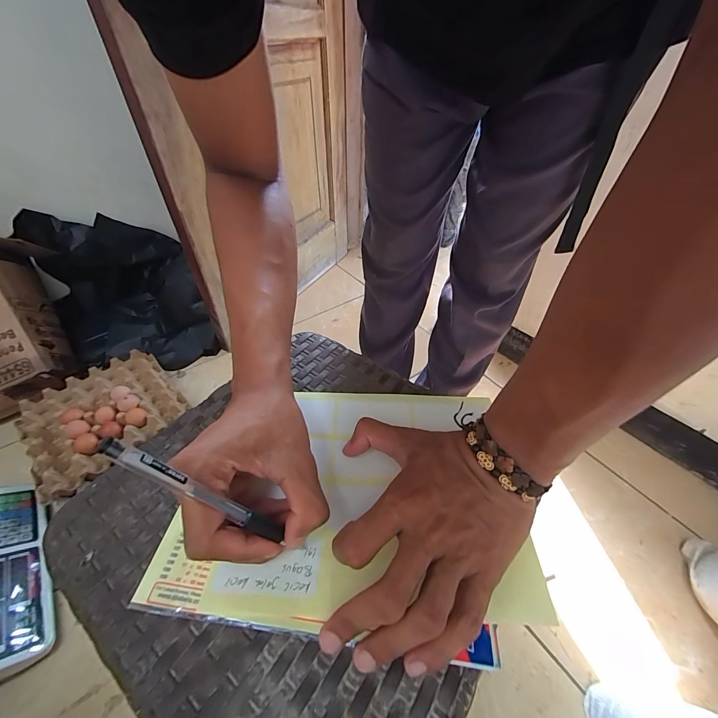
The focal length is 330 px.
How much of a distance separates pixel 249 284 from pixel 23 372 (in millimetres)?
856

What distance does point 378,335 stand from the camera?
0.67 m

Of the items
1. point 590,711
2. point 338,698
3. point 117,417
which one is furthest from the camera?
point 117,417

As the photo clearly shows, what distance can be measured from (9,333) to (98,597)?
2.976ft

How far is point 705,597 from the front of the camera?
0.56 m

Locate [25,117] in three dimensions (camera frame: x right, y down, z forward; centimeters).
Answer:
(-80.4, -58.3, 80.2)

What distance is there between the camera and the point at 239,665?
179 millimetres

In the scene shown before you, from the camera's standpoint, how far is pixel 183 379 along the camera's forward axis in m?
0.94

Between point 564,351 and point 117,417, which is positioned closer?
point 564,351

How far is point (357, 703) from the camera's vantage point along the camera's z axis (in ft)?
0.56

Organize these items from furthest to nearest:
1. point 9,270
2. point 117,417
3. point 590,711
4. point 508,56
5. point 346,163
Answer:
point 346,163 > point 9,270 > point 117,417 > point 590,711 > point 508,56

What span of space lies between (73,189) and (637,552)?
1.59 meters

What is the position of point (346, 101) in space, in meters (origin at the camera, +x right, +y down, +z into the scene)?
(-0.043, -0.872, 1.125)

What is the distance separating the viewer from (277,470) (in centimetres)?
20.5

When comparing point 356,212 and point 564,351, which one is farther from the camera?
point 356,212

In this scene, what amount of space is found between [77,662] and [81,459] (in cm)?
33.3

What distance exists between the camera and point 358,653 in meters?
0.18

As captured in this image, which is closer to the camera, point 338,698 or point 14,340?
point 338,698

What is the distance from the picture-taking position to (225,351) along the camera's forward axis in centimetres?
101.0

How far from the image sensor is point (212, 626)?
0.623 feet

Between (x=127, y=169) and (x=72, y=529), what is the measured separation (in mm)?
1143

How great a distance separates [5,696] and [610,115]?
111.0cm

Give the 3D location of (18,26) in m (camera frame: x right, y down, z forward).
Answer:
(-0.772, -0.755, 0.755)
